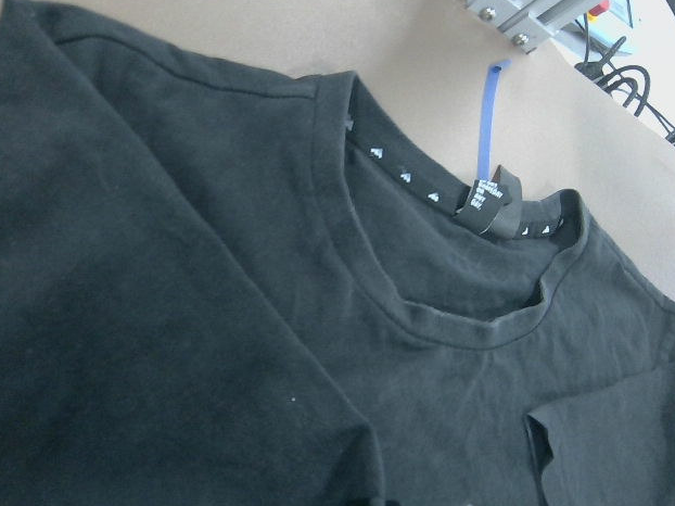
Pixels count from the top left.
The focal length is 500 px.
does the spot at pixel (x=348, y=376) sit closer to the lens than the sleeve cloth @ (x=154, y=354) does no
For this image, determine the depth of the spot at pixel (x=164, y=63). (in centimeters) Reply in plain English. From where the picture was taken, the spot at pixel (x=164, y=63) is about 20.1 centimeters away.
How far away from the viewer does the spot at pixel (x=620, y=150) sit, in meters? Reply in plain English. From the viewpoint of this photo, the spot at pixel (x=620, y=150) is 0.406 meters away.
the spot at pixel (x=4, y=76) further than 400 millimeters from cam no
